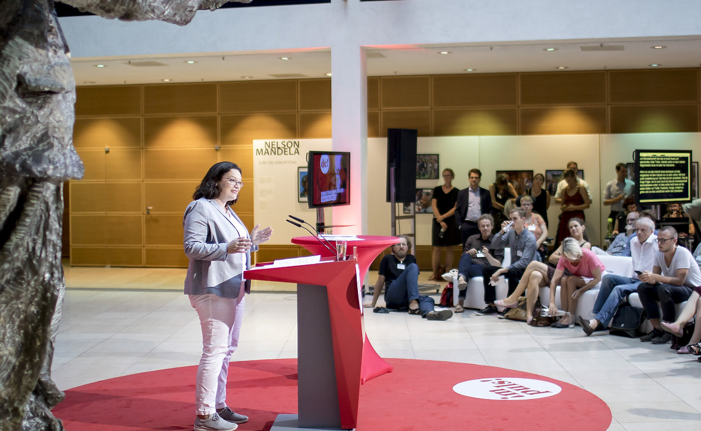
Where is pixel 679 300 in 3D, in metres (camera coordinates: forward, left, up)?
(7.01, -3.01, -0.78)

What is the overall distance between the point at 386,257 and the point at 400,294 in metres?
0.58

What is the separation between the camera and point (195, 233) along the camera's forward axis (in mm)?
4565

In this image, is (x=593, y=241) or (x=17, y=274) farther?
(x=593, y=241)

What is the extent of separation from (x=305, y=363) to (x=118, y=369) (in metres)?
2.58

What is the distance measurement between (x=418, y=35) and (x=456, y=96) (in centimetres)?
379

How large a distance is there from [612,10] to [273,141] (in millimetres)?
5380

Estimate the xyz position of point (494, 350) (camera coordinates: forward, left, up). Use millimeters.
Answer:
(7051, -1321, -1233)

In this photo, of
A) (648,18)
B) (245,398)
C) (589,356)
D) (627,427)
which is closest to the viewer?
(627,427)

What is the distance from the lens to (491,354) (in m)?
6.88

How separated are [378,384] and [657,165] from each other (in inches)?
220

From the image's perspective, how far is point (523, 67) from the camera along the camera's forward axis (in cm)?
1263

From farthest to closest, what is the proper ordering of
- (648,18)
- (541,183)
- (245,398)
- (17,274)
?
1. (541,183)
2. (648,18)
3. (245,398)
4. (17,274)

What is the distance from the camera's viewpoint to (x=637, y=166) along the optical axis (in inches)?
367

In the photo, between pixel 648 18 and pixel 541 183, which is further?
pixel 541 183

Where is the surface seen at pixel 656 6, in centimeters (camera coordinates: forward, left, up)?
(944, -381, 260)

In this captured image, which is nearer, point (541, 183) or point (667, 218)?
point (667, 218)

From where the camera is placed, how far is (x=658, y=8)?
944 centimetres

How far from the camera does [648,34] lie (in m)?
9.47

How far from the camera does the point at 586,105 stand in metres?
13.2

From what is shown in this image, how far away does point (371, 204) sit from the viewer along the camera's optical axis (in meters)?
13.4

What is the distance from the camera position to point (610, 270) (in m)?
8.60

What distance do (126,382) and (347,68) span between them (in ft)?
17.5
